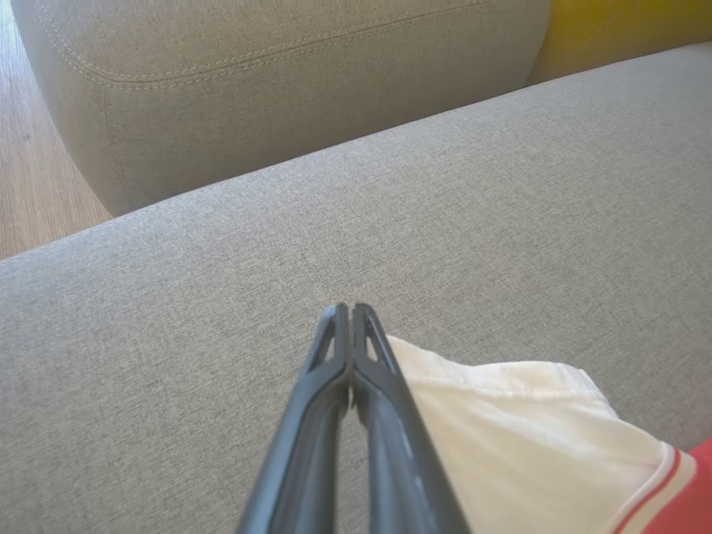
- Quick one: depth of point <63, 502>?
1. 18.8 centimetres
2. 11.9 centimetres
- 2. 11.9 centimetres
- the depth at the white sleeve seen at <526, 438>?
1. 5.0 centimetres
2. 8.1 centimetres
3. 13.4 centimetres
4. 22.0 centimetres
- 3. 13.4 centimetres
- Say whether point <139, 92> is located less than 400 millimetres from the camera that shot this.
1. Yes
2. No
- 1. Yes
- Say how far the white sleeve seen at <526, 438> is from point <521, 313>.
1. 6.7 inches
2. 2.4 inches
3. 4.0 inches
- 2. 2.4 inches
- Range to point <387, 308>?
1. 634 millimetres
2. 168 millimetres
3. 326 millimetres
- 2. 168 millimetres
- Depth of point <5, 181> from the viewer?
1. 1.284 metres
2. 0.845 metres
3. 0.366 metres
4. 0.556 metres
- 4. 0.556 metres
